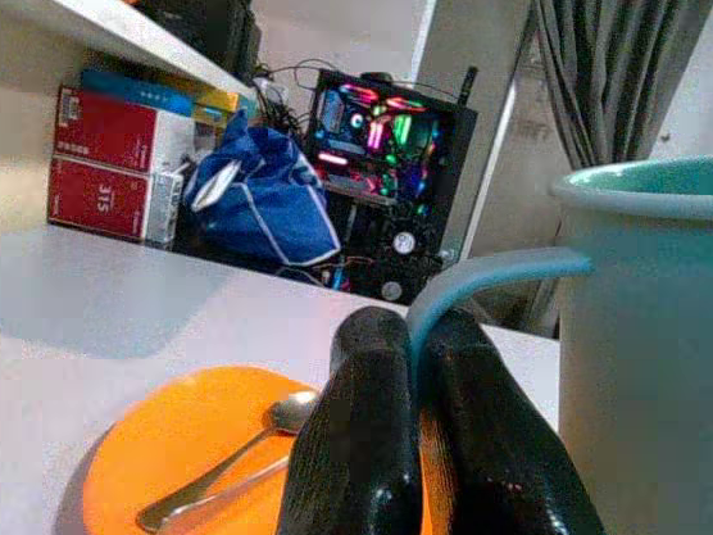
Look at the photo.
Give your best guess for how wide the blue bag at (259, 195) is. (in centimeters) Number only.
26.7
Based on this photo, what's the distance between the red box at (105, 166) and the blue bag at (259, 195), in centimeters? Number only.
24.2
